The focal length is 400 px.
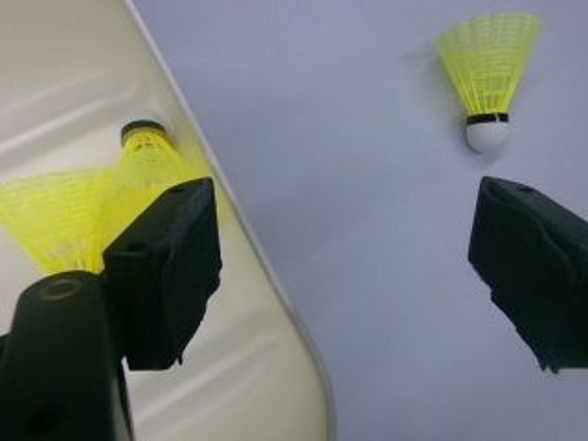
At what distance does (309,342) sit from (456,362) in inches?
3.59

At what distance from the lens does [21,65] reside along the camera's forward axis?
0.877ft

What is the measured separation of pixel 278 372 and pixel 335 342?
0.123 feet

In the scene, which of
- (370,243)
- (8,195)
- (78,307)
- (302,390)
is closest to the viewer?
(78,307)

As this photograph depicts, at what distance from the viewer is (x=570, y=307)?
0.07 m

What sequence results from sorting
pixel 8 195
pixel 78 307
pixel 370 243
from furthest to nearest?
pixel 370 243, pixel 8 195, pixel 78 307

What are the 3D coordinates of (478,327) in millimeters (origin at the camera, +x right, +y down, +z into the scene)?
(116, 67, 243)

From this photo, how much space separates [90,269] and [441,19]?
0.29 m

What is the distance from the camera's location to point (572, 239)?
0.07 metres

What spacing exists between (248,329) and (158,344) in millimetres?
164

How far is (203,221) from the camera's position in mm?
99

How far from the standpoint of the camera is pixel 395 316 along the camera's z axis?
24.3cm

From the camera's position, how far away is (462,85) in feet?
0.84

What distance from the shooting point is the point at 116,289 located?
0.08 m

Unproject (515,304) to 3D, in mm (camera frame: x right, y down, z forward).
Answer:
(51, 19, 88)

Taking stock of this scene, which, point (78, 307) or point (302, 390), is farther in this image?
point (302, 390)

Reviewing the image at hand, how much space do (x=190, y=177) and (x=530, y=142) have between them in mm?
233

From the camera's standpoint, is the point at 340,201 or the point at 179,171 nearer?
the point at 179,171

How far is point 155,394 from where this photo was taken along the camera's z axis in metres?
0.23

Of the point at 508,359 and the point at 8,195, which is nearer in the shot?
the point at 8,195

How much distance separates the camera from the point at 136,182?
0.22 m

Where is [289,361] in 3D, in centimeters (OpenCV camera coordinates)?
(-0.2, 8.3, 23.5)

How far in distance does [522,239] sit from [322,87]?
0.711ft
